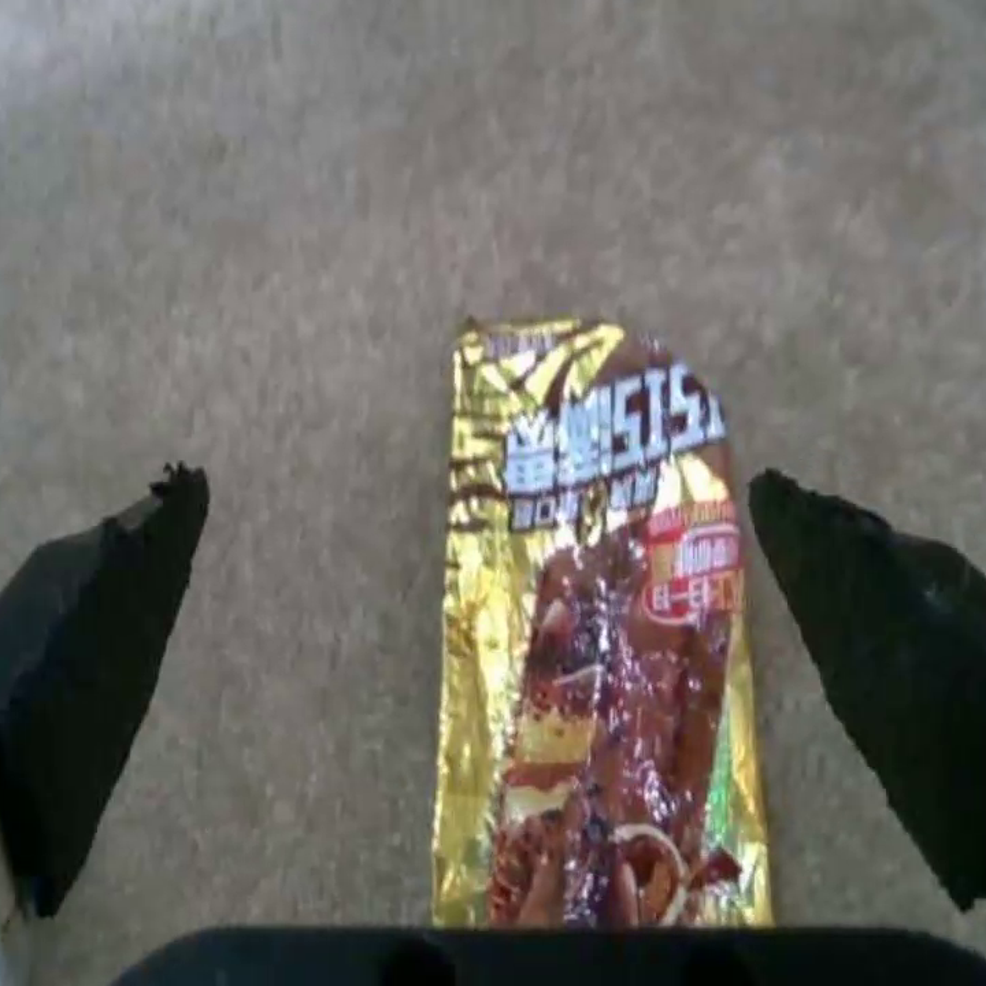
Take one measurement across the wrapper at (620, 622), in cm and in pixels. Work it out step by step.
Real size: about 7.1 cm
Opposite edges: (443, 622), (745, 622)
Size in the image = 745 - 443 = 302 px
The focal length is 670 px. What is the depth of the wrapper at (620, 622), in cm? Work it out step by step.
Depth = focal length * real size / size in the image = 670 * 7.1 / 302 = 15.8 cm
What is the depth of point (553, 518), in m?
0.169
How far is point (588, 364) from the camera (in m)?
0.176
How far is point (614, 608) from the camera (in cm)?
15.9
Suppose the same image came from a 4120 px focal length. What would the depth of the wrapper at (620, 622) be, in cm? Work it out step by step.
Depth = focal length * real size / size in the image = 4120 * 7.1 / 302 = 96.9 cm
